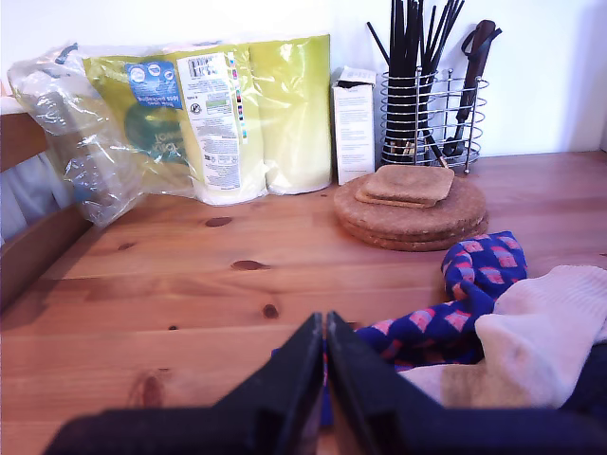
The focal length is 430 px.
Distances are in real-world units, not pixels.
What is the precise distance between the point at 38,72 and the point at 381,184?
43.8 cm

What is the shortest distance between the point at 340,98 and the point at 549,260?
33.4cm

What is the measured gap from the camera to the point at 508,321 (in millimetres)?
264

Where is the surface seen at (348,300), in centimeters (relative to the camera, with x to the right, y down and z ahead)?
(3.6, 6.4, 40.6)

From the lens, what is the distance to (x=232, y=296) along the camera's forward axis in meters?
0.424

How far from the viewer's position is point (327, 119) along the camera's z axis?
61.8cm

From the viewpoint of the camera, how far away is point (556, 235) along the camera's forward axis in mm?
482

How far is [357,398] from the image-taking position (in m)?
0.083

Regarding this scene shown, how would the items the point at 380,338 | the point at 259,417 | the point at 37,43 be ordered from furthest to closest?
the point at 37,43, the point at 380,338, the point at 259,417

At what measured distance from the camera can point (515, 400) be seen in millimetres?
214

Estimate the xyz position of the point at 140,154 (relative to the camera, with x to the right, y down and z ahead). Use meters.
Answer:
(-0.242, -0.112, 0.616)

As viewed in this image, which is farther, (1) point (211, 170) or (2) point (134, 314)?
(1) point (211, 170)

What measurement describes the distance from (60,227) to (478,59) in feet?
2.046

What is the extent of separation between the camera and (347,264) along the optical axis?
0.459m

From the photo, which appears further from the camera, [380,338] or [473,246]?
[473,246]

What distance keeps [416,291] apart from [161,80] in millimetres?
388

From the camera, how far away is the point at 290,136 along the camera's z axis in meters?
0.604

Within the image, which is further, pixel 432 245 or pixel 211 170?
pixel 211 170

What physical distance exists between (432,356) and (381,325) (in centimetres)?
4.6

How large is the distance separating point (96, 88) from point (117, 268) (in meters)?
0.249

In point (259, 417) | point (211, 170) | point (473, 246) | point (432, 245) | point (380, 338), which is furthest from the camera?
point (211, 170)

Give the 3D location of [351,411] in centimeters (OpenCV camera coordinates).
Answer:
(0.8, 3.7, 8.8)

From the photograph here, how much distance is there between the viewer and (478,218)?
1.585ft
